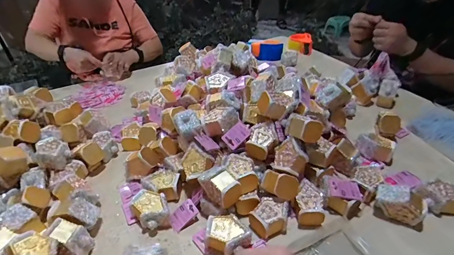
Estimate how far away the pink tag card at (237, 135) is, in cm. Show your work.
Opposite edges: (226, 144), (247, 126)
Actual size ~ 6.4 cm
Apparent size = sqrt((247 - 226)**2 + (144 - 126)**2) = 28 px
Focal length ~ 270 px
Depth = focal length * actual size / apparent size = 270 * 6.4 / 28 = 61.7 cm
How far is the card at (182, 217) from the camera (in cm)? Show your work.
Opposite edges: (171, 225), (195, 205)
Actual size ~ 6.6 cm
Apparent size = sqrt((195 - 171)**2 + (225 - 205)**2) = 31 px
Depth = focal length * actual size / apparent size = 270 * 6.6 / 31 = 57.5 cm
